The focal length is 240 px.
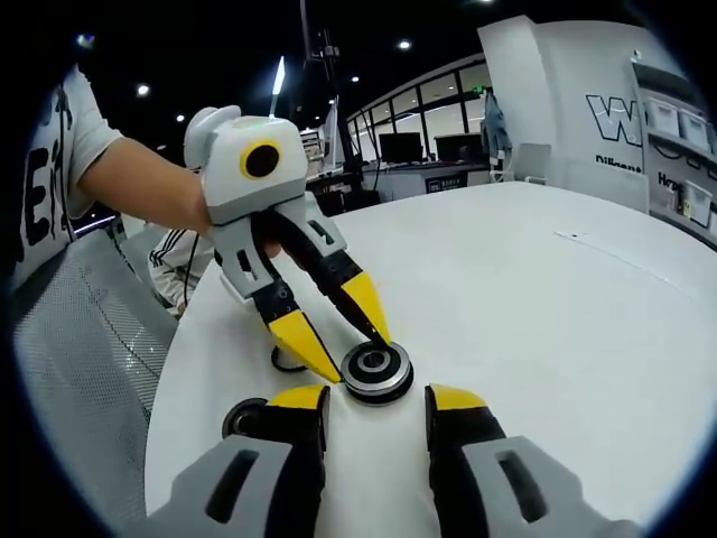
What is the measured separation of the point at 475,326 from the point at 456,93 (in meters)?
4.024

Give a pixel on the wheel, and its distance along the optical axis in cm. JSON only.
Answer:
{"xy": [378, 371], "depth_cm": 12.7}

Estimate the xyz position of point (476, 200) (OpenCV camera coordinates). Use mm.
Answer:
(282, -201, 559)

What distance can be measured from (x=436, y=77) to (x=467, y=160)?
213.6 centimetres

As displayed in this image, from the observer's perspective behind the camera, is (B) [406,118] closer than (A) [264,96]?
No

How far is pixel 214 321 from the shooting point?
24.0 cm

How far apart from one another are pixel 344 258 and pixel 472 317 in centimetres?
11.3

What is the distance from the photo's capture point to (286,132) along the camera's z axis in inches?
4.91

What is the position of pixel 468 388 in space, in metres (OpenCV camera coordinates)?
(0.060, 0.067, 0.124)

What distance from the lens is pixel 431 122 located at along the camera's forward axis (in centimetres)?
335.8

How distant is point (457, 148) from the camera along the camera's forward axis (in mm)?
2518

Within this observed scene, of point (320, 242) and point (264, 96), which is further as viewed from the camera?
point (264, 96)

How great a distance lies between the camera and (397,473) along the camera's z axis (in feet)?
0.281

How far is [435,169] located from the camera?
6.172 ft

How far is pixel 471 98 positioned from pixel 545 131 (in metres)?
1.770

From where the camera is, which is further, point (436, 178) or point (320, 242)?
point (436, 178)

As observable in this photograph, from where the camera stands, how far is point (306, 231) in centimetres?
16.0

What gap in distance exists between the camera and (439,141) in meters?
2.814
